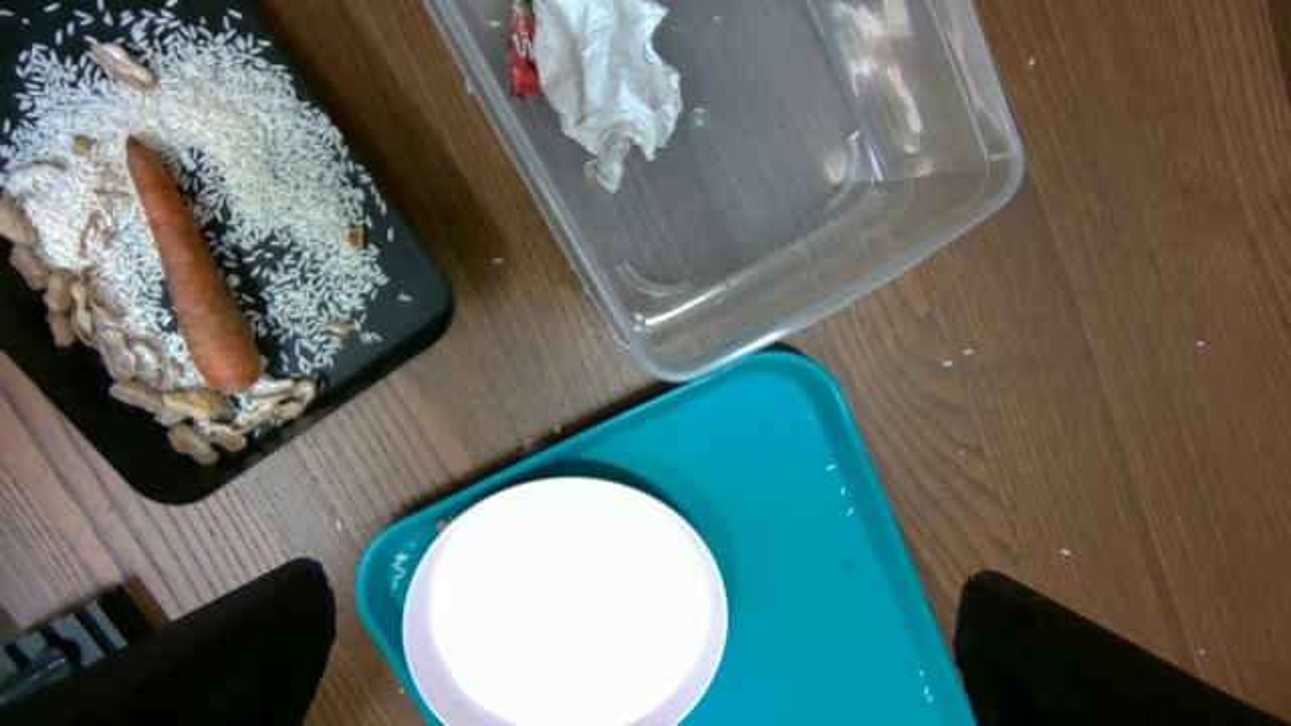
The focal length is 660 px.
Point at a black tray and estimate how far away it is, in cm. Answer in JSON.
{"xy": [164, 474], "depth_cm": 33.6}
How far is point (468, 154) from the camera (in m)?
0.341
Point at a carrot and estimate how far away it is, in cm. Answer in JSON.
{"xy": [212, 323], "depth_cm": 31.1}
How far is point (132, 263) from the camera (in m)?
0.319
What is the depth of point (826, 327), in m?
0.387
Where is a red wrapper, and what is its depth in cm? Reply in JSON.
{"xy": [527, 87], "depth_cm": 32.1}
